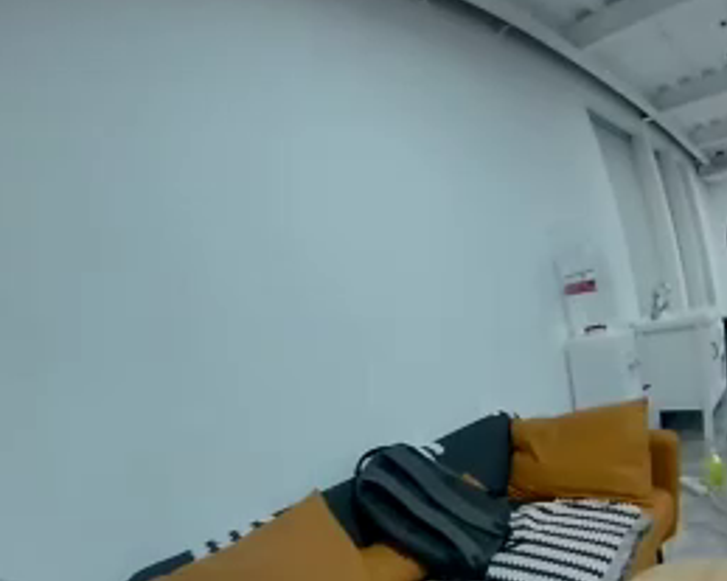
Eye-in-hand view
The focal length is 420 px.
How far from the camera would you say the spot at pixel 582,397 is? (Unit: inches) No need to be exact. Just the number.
85

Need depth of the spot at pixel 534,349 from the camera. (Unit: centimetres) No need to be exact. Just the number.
203

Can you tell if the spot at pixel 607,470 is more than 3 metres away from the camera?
no

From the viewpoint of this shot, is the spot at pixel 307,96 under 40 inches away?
no

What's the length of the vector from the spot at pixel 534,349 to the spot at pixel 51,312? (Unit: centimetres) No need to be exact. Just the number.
197

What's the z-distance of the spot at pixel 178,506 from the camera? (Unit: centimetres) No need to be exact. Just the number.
88

